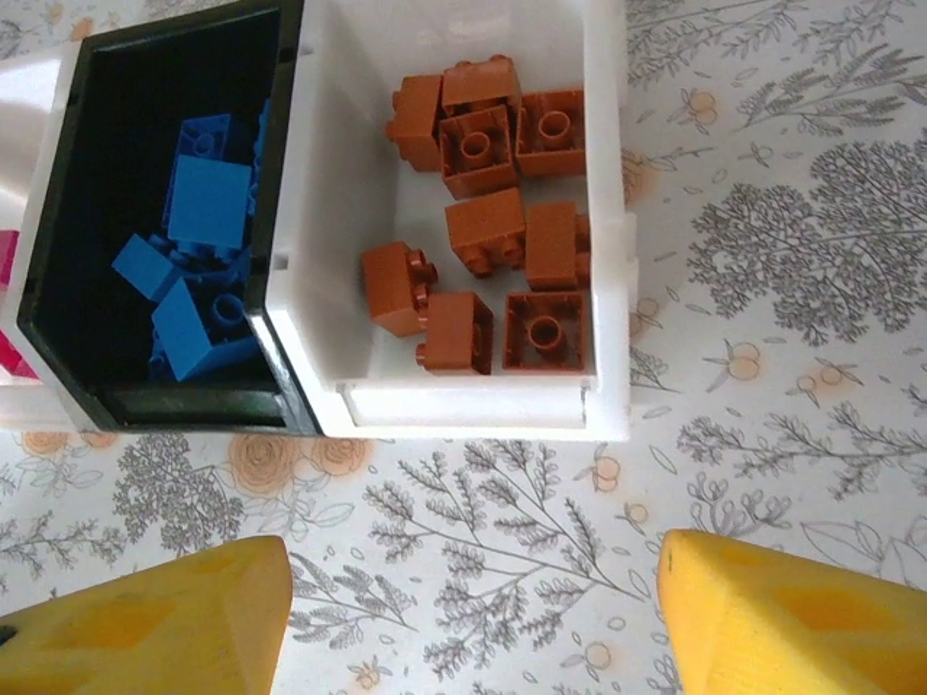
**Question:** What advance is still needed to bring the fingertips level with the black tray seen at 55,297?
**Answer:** approximately 155 millimeters

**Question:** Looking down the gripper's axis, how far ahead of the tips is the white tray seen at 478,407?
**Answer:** approximately 107 millimeters

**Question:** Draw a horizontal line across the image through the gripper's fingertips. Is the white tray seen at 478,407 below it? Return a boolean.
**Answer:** false

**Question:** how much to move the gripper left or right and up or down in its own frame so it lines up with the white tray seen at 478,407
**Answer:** right: 4 millimeters, down: 35 millimeters

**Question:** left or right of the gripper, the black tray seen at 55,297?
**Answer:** left

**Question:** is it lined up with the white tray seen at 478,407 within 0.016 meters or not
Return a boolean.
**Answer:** false

